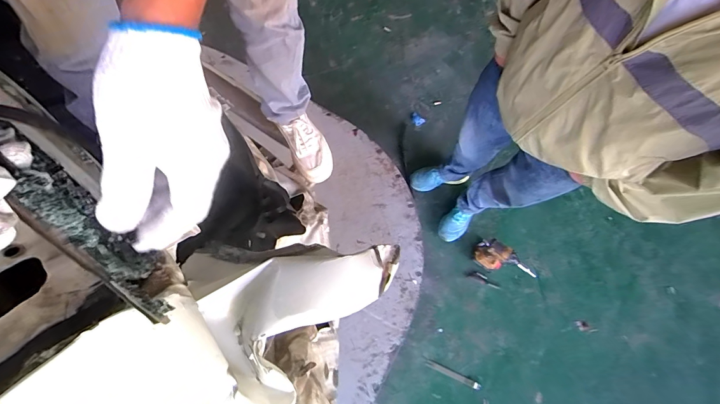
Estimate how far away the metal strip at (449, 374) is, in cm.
146.3
